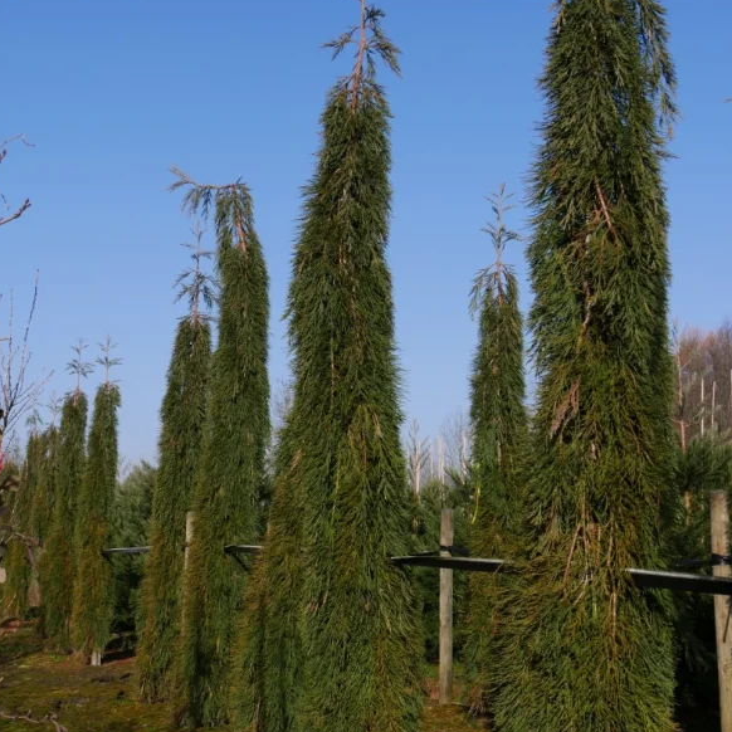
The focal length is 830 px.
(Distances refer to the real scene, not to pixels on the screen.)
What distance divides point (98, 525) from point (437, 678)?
5832mm

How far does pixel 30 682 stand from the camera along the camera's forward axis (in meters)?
11.5

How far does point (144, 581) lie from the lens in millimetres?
10207

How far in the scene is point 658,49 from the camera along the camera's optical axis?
4719mm

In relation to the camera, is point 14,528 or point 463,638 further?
point 463,638

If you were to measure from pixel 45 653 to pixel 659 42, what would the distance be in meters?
13.5

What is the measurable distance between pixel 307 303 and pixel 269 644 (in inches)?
99.7

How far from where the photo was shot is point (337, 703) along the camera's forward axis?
5.08 m

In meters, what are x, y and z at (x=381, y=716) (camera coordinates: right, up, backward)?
(0.09, -2.11, -4.99)

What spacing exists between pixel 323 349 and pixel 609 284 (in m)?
2.28

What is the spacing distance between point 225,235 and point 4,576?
22.9 ft

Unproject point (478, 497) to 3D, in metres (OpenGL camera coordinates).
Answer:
(1.22, -1.42, -8.99)

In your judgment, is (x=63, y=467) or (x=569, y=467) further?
(x=63, y=467)

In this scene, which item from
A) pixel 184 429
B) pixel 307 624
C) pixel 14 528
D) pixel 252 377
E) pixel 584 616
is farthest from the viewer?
pixel 184 429

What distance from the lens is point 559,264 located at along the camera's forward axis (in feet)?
13.7

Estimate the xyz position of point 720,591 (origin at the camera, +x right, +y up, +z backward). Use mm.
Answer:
(1640, -1046, -3853)

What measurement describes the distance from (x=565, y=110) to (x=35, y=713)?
28.8 feet

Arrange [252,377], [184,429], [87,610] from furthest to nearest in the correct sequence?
[87,610]
[184,429]
[252,377]

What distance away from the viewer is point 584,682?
12.2ft

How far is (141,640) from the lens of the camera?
974cm

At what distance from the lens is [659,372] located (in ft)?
19.6

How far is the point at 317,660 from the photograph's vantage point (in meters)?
5.19

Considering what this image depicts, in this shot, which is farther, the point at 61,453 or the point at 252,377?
the point at 61,453
